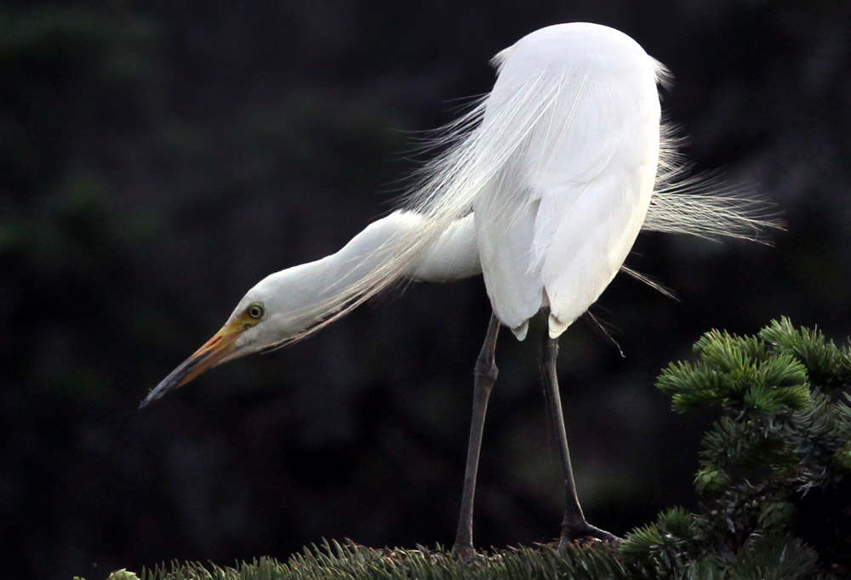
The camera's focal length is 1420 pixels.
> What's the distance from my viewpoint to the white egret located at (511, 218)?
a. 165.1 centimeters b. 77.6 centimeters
b
